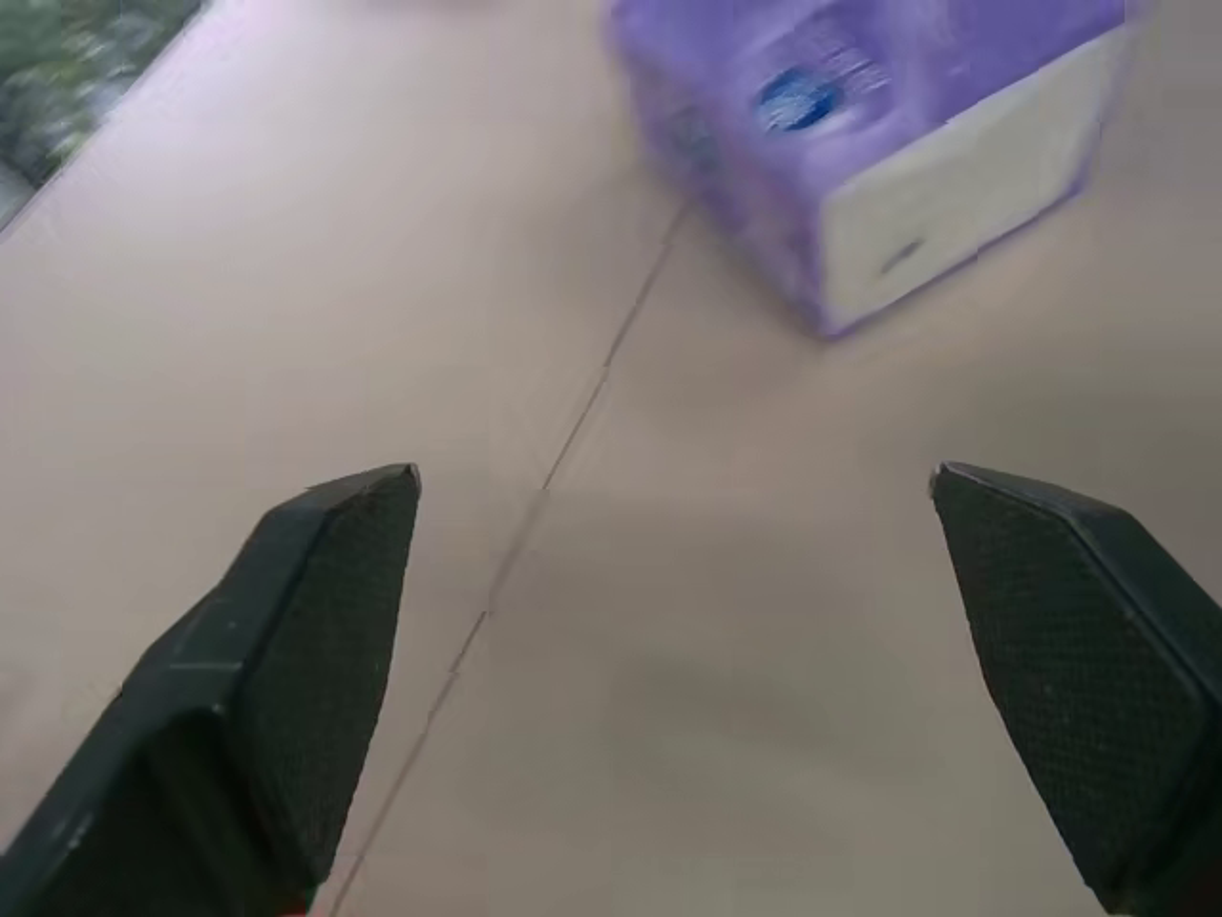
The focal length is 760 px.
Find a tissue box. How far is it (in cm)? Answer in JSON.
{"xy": [875, 153], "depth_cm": 15.8}
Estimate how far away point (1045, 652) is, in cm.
7.5
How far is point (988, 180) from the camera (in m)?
0.175
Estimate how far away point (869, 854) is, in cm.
13.0
